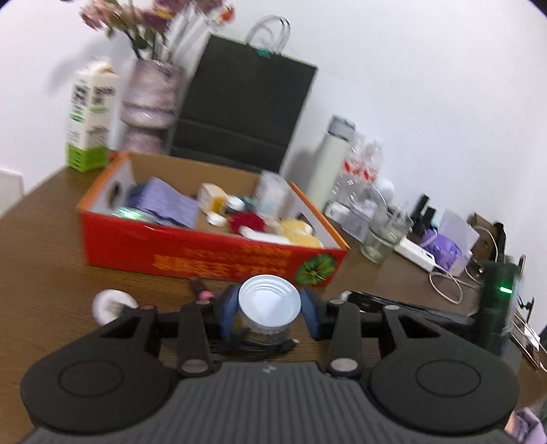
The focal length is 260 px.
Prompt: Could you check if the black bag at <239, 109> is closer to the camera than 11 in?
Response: no

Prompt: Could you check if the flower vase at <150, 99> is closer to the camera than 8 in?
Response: no

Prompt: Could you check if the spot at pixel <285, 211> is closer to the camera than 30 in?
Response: yes

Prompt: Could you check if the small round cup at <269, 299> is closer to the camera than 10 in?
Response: yes

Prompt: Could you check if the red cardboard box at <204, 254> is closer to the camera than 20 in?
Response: yes

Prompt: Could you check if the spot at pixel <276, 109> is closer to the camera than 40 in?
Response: yes

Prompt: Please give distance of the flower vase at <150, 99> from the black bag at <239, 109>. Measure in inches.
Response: I'd say 7.5 in.

